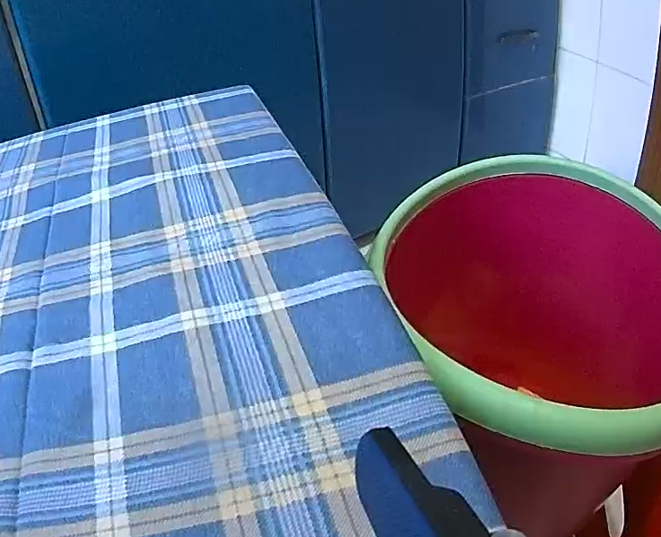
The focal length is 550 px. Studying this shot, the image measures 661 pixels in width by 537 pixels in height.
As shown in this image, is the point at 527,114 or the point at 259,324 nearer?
the point at 259,324

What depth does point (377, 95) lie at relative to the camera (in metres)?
1.01

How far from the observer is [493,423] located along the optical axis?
0.24m

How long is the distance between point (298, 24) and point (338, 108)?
0.597 feet

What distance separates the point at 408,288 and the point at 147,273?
18.8cm

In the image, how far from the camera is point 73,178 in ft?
1.26

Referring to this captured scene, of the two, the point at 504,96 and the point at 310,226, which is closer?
the point at 310,226

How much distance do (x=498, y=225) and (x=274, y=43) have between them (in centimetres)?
55.3

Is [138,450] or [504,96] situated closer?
[138,450]

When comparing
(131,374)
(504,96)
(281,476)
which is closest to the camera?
(281,476)

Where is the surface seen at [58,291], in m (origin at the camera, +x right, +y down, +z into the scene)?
(-0.153, 0.013, 0.286)

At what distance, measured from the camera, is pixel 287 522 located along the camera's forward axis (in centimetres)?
18.3

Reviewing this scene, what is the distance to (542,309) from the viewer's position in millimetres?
467

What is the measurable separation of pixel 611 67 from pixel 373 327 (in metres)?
1.28

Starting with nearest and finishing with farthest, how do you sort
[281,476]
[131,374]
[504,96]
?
[281,476] < [131,374] < [504,96]

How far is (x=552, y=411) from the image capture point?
23.0cm

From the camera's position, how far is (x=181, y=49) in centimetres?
73.8

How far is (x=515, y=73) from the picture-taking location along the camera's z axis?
1.22 metres

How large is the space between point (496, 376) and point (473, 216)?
0.19 meters

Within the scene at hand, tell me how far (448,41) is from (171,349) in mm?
994

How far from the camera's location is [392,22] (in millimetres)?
941

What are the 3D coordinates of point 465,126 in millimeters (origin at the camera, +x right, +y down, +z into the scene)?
(319, -315, 1202)

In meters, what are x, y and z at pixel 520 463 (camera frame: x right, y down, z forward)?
(0.102, 0.095, 0.258)
